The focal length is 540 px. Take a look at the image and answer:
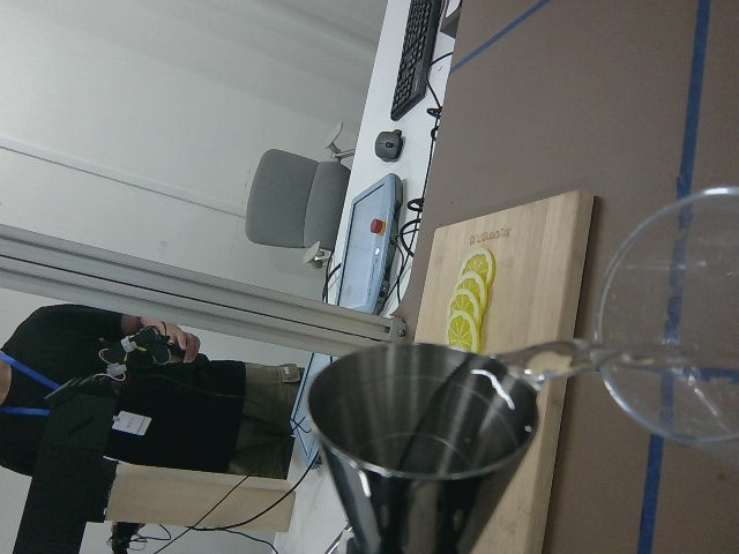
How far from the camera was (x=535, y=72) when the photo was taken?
1.882ft

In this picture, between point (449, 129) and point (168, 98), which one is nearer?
point (449, 129)

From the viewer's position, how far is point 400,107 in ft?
3.914

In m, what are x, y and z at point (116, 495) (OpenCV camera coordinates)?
(-0.530, 0.450, 1.117)

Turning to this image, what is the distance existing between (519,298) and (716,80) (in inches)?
8.59

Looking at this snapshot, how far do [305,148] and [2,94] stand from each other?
4.269ft

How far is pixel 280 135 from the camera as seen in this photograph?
266.6cm

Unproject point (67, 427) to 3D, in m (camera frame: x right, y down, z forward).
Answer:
(-0.613, 0.300, 1.086)

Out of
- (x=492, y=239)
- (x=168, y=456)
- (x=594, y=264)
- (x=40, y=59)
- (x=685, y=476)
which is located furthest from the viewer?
(x=40, y=59)

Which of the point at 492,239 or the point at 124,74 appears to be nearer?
the point at 492,239

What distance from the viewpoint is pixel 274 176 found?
2301 mm

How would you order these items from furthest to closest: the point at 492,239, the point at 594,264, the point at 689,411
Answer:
1. the point at 492,239
2. the point at 594,264
3. the point at 689,411

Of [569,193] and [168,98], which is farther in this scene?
[168,98]

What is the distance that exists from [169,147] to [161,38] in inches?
19.59

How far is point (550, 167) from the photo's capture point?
0.512 metres

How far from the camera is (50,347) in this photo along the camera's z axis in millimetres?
1533

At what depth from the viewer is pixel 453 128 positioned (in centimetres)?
71.9

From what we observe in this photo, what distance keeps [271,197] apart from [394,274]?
1375mm

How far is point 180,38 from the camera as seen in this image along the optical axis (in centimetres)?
248.5

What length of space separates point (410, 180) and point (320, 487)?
2.175 feet

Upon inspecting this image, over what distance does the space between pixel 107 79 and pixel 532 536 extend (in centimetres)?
257.8

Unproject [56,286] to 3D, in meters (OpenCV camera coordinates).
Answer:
(-0.321, 0.007, 0.547)

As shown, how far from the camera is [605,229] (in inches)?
16.89
